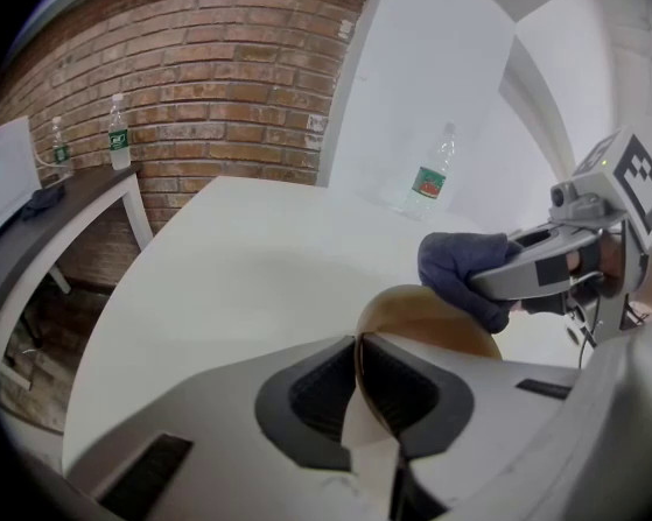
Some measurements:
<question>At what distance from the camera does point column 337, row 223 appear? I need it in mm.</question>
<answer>286 mm or so.</answer>
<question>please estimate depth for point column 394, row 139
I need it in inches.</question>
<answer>Depth: 13.1 in.</answer>
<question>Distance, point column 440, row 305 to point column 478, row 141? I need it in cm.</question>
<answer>Somewhere around 56.6 cm.</answer>
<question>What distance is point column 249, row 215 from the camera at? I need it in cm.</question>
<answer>That's 25.5 cm.</answer>
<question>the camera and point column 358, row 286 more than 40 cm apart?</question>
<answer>no</answer>
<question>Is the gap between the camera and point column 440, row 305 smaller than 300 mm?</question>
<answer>yes</answer>
